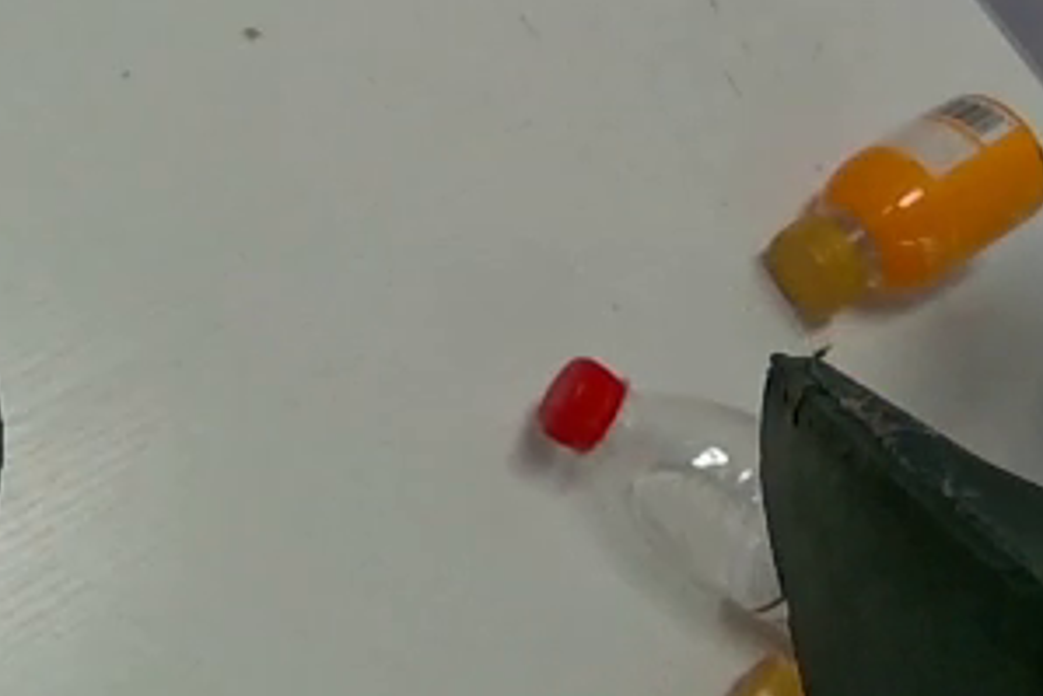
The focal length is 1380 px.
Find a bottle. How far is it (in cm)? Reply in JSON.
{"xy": [918, 201], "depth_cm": 56.2}
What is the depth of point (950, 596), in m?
0.093
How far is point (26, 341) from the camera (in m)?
0.453
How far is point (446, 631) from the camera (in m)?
0.469
